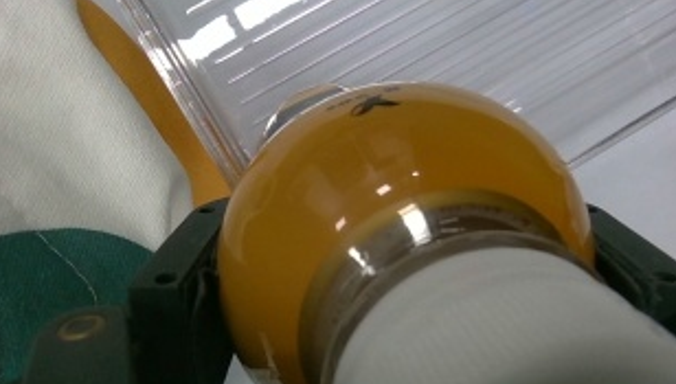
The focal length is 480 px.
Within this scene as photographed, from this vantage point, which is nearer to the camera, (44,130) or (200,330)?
(200,330)

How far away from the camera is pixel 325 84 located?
19.9 centimetres

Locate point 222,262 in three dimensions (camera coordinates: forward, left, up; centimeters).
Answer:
(8.0, 1.9, -1.2)

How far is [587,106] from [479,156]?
0.647 ft

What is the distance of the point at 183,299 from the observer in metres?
0.072

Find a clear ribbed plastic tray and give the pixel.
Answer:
(494, 23)

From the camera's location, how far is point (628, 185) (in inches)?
9.69

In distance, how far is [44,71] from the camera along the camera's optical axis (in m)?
0.122

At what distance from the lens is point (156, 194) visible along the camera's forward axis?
0.134 m

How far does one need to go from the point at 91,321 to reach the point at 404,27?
7.32 inches

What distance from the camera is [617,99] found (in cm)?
23.7

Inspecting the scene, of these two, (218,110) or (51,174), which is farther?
(218,110)

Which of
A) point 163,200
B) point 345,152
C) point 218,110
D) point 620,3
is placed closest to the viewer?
point 345,152

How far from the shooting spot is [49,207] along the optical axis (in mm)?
115

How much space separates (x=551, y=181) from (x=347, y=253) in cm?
3.7

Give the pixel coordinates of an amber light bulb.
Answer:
(398,220)

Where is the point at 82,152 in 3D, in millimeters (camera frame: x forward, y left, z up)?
(126, 67, 10)

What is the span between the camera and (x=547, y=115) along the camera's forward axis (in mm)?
233

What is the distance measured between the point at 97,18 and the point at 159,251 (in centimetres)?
9.7
